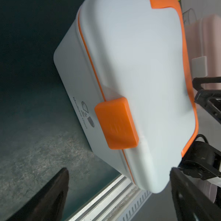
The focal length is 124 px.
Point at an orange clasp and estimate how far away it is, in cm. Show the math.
Pixel: (116, 122)
Opposite edges: (109, 100), (123, 149)
Size in pixels = sqrt((123 - 109)**2 + (149 - 100)**2) = 51 px
Physical size ~ 5.1 cm
Distance = focal length * physical size / size in pixels = 124 * 5.1 / 51 = 12.4 cm
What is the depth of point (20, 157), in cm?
18.6
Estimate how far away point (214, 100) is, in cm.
17.8
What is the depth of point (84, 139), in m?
0.249
